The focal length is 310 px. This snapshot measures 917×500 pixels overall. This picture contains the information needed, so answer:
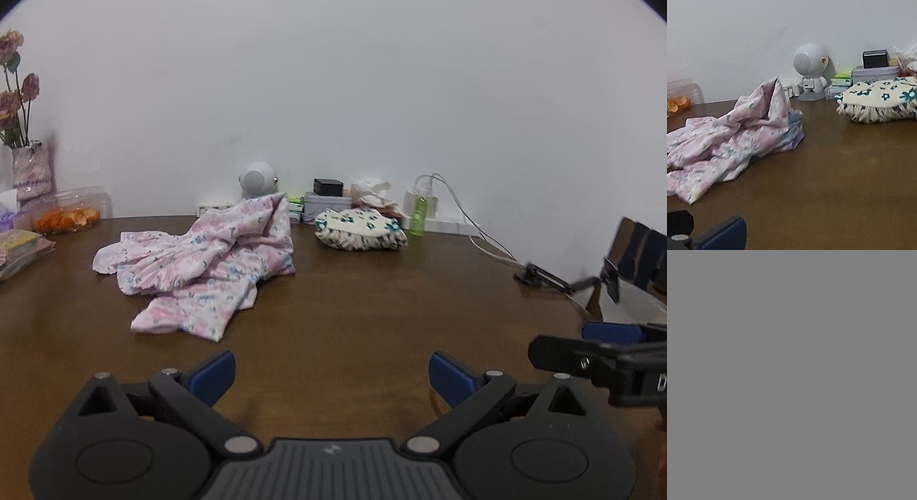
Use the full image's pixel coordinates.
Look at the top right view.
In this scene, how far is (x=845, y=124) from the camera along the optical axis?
0.535m

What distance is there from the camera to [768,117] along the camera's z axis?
0.474 m

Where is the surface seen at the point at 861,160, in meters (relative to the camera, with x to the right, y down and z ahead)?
(0.091, 0.047, 0.401)

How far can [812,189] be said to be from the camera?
359 mm

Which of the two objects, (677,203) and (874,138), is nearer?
(677,203)

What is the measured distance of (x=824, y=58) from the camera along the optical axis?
717mm

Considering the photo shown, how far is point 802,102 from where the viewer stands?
0.724m

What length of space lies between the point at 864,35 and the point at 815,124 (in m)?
0.275

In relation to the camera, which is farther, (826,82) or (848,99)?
(826,82)

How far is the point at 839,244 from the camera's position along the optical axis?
260 mm

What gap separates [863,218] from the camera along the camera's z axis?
0.934 feet

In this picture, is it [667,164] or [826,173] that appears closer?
[826,173]

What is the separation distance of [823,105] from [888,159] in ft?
1.006

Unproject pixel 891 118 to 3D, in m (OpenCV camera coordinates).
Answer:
(0.164, -0.012, 0.495)

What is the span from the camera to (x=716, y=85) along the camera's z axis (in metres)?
0.945

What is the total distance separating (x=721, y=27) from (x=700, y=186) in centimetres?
59.3

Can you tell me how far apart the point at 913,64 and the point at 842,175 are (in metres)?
0.358
